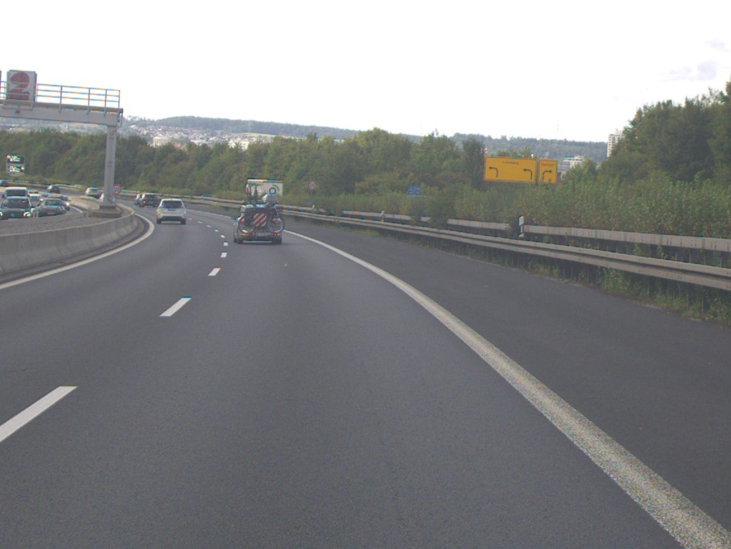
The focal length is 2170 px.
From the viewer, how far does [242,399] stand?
17.2 metres

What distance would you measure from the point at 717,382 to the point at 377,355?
4396 mm

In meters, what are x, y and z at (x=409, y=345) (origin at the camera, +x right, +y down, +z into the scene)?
(0.49, 0.77, 24.03)

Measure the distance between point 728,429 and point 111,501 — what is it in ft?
17.1

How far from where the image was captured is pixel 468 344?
24.0m

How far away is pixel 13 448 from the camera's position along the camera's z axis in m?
13.6

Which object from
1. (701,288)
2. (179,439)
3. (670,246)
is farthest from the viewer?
(670,246)

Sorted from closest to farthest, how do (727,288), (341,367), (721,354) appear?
(341,367) → (721,354) → (727,288)

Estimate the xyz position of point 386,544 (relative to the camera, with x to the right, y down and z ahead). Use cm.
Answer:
(9, 124, 1003)

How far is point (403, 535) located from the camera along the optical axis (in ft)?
33.9

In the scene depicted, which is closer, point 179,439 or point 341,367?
point 179,439

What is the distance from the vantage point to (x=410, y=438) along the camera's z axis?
47.6 ft

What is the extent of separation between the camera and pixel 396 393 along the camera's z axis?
1794 cm

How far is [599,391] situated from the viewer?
60.6 feet

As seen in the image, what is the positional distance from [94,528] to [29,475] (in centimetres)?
198

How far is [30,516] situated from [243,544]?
1510 mm

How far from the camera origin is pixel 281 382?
62.0ft

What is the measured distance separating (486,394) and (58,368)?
4.60 metres

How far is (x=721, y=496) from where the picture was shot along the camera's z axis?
11717 mm

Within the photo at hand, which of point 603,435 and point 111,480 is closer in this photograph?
point 111,480

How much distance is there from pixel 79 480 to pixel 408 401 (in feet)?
16.9

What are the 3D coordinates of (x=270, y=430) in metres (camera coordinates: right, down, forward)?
(-0.65, 1.06, 14.87)

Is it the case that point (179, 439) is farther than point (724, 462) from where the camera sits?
Yes
